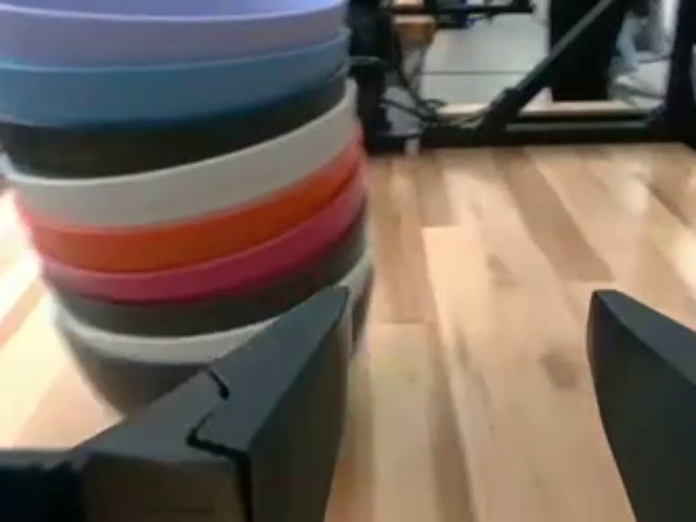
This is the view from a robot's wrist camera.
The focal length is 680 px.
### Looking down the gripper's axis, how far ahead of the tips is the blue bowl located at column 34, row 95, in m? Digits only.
0.120

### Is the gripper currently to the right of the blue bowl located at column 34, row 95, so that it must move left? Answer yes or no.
yes

